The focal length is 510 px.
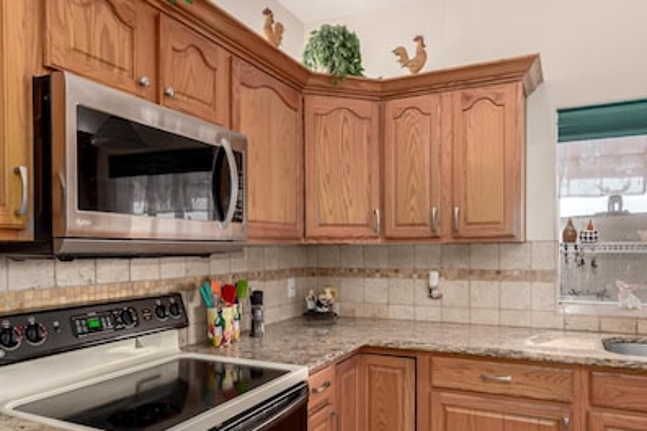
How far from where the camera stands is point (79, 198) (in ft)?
4.07

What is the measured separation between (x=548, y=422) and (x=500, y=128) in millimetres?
1315

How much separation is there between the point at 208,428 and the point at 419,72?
2075mm

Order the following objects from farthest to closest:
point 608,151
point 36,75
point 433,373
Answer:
point 608,151, point 433,373, point 36,75

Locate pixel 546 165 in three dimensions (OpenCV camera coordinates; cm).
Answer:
(115, -26, 265)

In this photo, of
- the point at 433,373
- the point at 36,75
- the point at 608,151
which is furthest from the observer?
the point at 608,151

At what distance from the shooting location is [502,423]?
209 centimetres

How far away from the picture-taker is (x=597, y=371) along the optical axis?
1.95 m

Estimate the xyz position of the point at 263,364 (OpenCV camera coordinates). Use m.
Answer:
(-0.22, 0.54, 1.82)

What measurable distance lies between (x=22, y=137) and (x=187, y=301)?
1102 mm

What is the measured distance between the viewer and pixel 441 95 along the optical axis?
8.38ft

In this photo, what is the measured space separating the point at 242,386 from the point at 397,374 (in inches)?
36.0

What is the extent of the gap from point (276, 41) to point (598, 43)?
159 cm

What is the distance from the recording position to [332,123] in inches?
103

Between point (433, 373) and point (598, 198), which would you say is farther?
point (598, 198)

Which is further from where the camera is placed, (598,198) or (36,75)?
(598,198)

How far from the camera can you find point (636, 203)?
2567mm

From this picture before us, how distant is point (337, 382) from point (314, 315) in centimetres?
76

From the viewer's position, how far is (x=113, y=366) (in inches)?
69.4

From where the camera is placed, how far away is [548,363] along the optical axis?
6.62 feet

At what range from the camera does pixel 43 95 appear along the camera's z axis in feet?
4.08

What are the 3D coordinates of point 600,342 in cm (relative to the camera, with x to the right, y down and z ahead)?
(126, 58, 230)

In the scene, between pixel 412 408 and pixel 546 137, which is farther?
pixel 546 137
